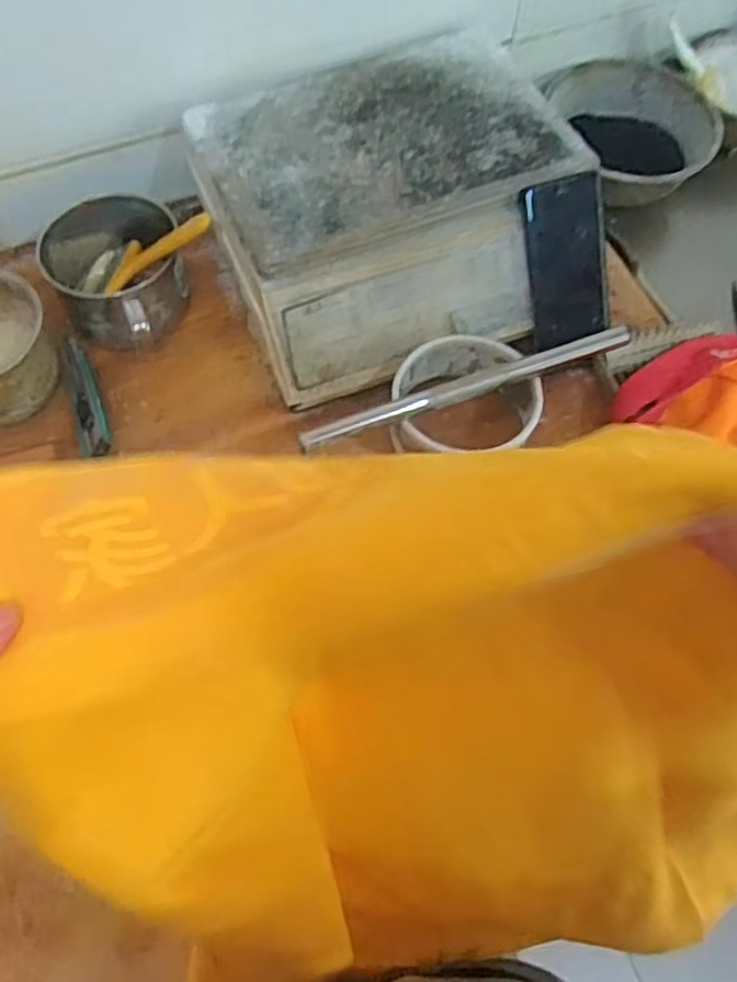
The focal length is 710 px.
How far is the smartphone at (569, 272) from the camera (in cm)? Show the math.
Edge pixels: (558, 178), (572, 341)
True span parallel to the image plane ≈ 14.9 cm
Apparent span = √((572 − 558)² + (341 − 178)²) = 164 px
Distance = focal length × true span ÷ apparent span = 710 × 14.9 ÷ 164 = 64.5 cm
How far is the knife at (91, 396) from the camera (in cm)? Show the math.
Edge pixels: (75, 337), (96, 458)
True span parallel to the image plane ≈ 11.5 cm
Apparent span = √((96 − 75)² + (458 − 337)²) = 123 px
Distance = focal length × true span ÷ apparent span = 710 × 11.5 ÷ 123 = 66.4 cm
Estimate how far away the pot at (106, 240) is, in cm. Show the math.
Edge pixels: (113, 195), (113, 349)
True span parallel to the image plane ≈ 14.8 cm
Apparent span = 349 − 195 = 154 px
Distance = focal length × true span ÷ apparent span = 710 × 14.8 ÷ 154 = 68.2 cm
